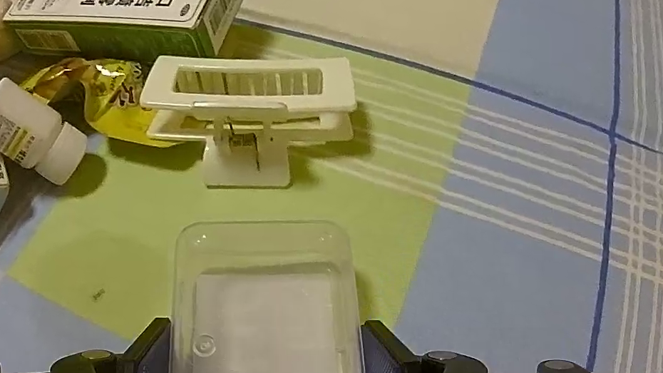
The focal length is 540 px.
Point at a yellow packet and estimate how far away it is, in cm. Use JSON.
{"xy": [112, 85], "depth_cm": 23.5}
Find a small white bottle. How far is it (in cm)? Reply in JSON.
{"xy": [17, 124], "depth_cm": 19.7}
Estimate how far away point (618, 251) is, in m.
0.188
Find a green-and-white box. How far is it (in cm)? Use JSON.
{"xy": [135, 1], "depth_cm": 22.8}
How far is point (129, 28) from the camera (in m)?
0.226
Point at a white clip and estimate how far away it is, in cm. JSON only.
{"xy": [247, 110], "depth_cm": 20.4}
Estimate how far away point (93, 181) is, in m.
0.226
